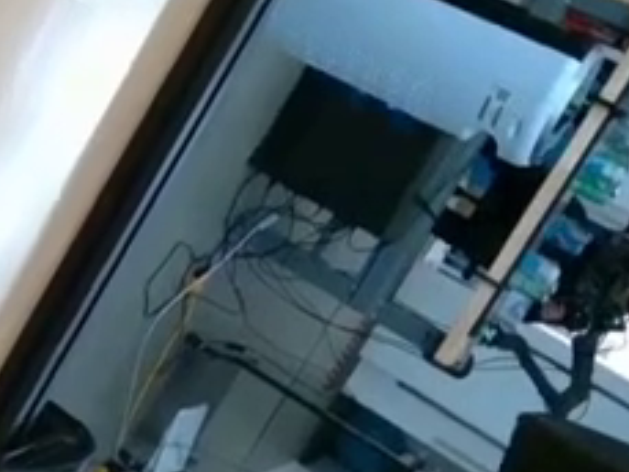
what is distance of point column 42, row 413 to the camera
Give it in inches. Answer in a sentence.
Point column 42, row 413 lies at roughly 16.6 in from the camera.
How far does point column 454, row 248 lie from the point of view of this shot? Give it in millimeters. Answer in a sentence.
The z-distance from the camera to point column 454, row 248 is 3288 mm.
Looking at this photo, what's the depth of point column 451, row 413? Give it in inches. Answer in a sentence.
Point column 451, row 413 sits 176.9 in from the camera.
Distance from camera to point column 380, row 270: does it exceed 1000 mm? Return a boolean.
True
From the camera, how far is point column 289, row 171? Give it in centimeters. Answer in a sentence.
The camera is separated from point column 289, row 171 by 302.3 cm.
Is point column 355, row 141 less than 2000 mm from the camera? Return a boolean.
False
